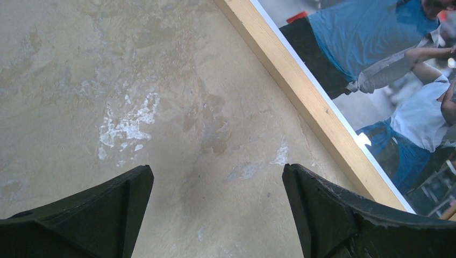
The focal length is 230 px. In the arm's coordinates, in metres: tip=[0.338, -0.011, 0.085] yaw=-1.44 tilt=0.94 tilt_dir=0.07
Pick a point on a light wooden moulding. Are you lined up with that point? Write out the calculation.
Light wooden moulding: at (242, 14)
Where the gripper would land if lowered straight down: (216, 165)
Gap right in the picture ~ 0.023 m
Gap up in the picture ~ 0.141 m
Picture right, in the arm's axes = (cos(yaw), sin(yaw)) = (cos(-1.44), sin(-1.44)) = (0.130, -0.991)
Picture up, in the arm's axes = (-sin(yaw), cos(yaw)) = (0.991, 0.130)
Move = gap right * picture right + gap up * picture up = 0.023 * (0.130, -0.991) + 0.141 * (0.991, 0.130) = (0.143, -0.004) m
Goal = tip + move = (0.338, -0.011) + (0.143, -0.004) = (0.481, -0.015) m
Length of the move = sqrt(0.143**2 + (-0.004)**2) = 0.143 m
Lined up (within 0.02 m)? 0.143 >= 0.02, so no
